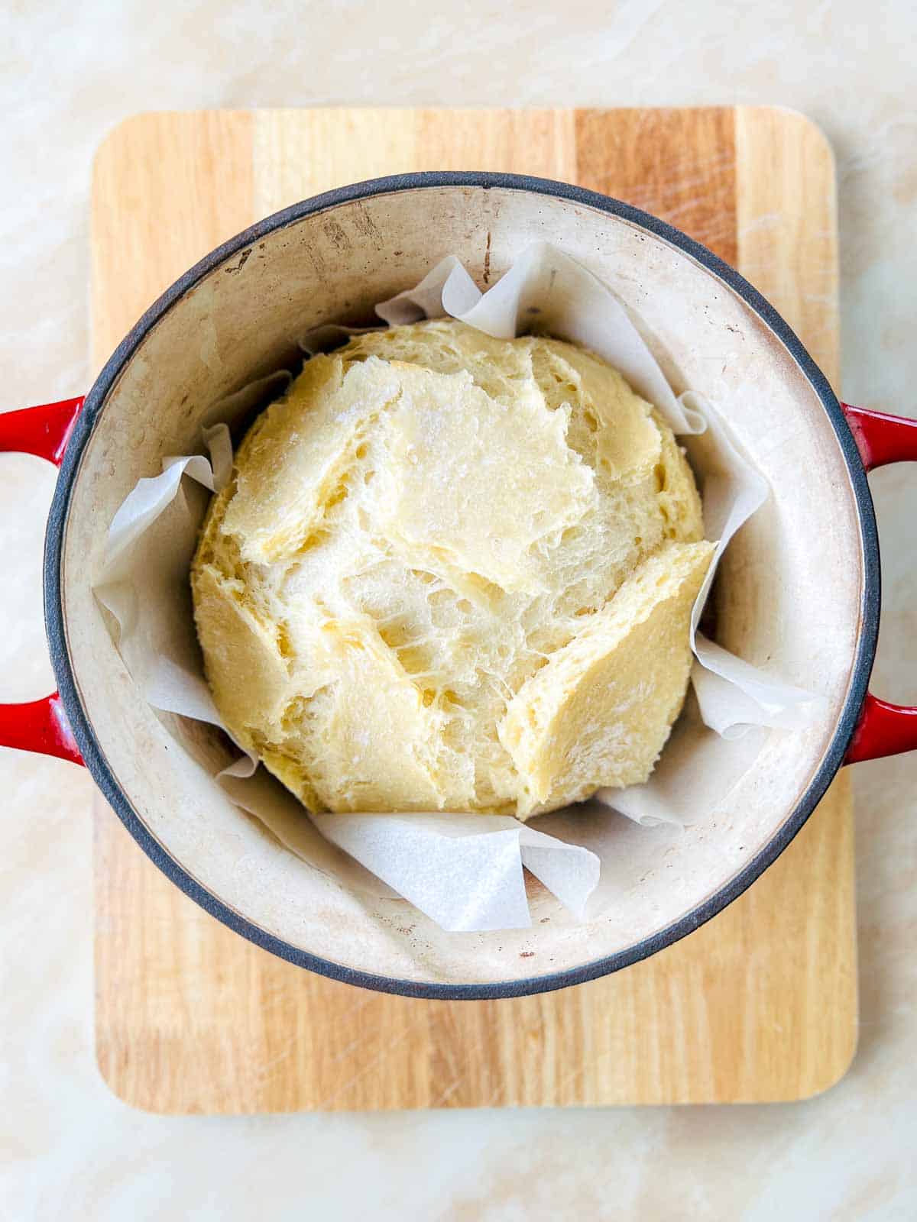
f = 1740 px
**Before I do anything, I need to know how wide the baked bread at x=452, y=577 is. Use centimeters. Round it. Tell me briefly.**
The width across the baked bread at x=452, y=577 works out to 17 cm.

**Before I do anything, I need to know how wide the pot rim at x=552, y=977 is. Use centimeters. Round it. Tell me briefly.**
The width across the pot rim at x=552, y=977 works out to 24 cm.

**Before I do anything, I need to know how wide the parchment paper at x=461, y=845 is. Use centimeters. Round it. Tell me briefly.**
The width across the parchment paper at x=461, y=845 works out to 21 cm.

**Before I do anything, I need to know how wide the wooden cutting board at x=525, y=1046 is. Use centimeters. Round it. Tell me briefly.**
The width across the wooden cutting board at x=525, y=1046 works out to 27 cm.

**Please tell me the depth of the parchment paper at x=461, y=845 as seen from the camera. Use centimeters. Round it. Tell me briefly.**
From the lens, the parchment paper at x=461, y=845 is about 56 cm away.

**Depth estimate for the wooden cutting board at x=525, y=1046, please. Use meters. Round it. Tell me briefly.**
The wooden cutting board at x=525, y=1046 is at a depth of 0.65 m.

